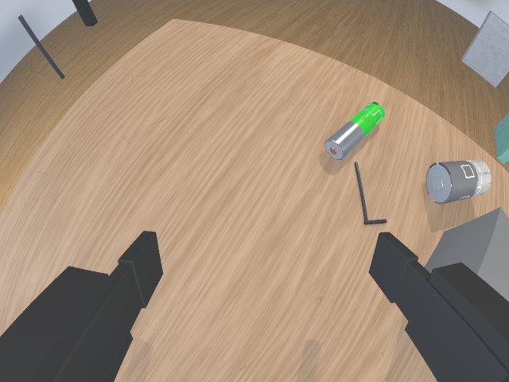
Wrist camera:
### Does the hand have to go higher or lower in its camera image to point at the battery located at (354, 130)?
(1) up (2) down
(1)

### What left/right and up/down correction puts the battery located at (457, 180) dead ahead of the jaws?
(1) 145 millimetres to the right, 24 millimetres up (2) 145 millimetres to the left, 24 millimetres up (3) 145 millimetres to the left, 24 millimetres down (4) 145 millimetres to the right, 24 millimetres down
(1)

### Figure out the distance from the fingertips to the hex key.
(1) 99 millimetres (2) 50 millimetres (3) 195 millimetres
(1)

### Robot, is point (83, 200) under 100 millimetres from your finger tips?
(1) Yes (2) No
(2)

### By how much should the gripper move forward to bring its tips level with point (139, 48)?
(1) 215 millimetres (2) 147 millimetres (3) 100 millimetres (4) 315 millimetres
(1)

### Checking alignment with the battery located at (354, 130): does the arm go left or right?
(1) left (2) right
(2)

### how far do my fingers have to go to hit point (348, 337), each way
(1) 55 millimetres to the left, 75 millimetres down, 11 millimetres forward (2) 55 millimetres to the left, 75 millimetres up, 11 millimetres forward (3) 55 millimetres to the right, 75 millimetres up, 11 millimetres forward (4) 55 millimetres to the right, 75 millimetres down, 11 millimetres forward
(4)

